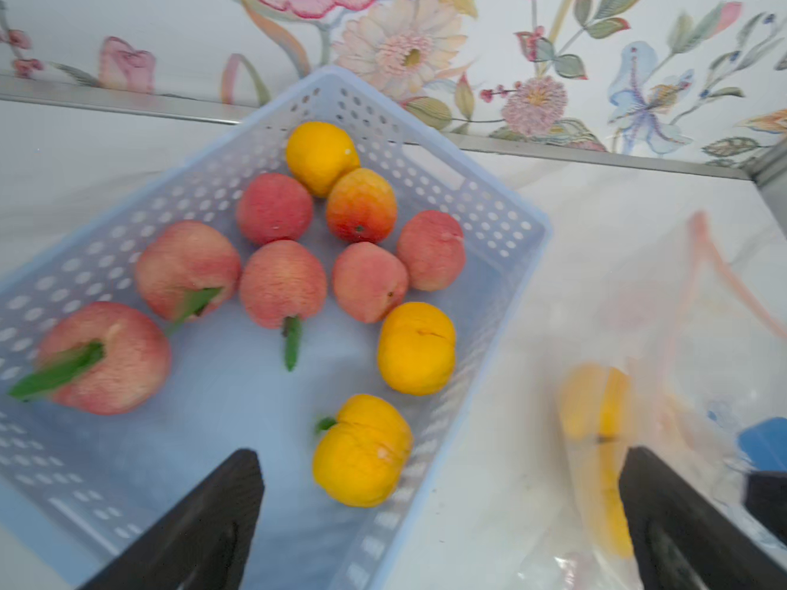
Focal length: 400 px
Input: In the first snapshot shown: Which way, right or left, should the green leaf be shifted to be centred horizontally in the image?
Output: right
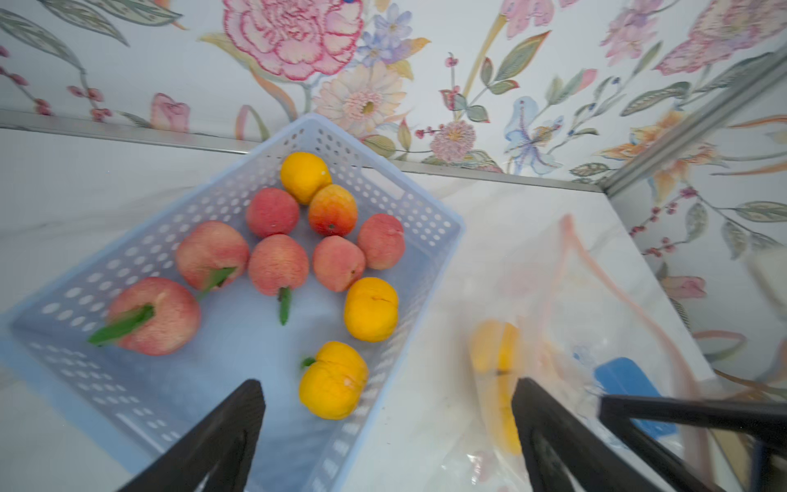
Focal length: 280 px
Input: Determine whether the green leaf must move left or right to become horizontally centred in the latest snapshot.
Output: right
